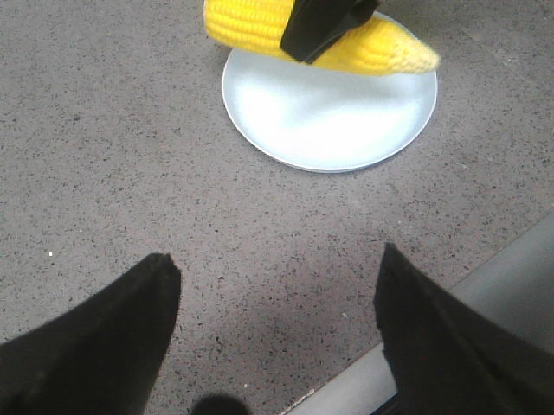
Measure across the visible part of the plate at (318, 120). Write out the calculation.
Actual size: about 16.4 cm
Edge pixels: (225, 104), (423, 127)
Apparent size = sqrt((423 - 225)^2 + (127 - 104)^2) = 199 px
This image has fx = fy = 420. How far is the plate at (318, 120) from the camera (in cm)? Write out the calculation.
Distance from the camera = focal length * actual size / apparent size = 420 * 16.4 / 199 = 34.6 cm
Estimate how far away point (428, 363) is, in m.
0.09
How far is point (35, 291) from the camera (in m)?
0.31
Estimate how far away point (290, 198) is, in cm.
33.6
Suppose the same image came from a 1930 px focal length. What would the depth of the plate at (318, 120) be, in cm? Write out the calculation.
Distance from the camera = focal length * actual size / apparent size = 1930 * 16.4 / 199 = 159.1 cm
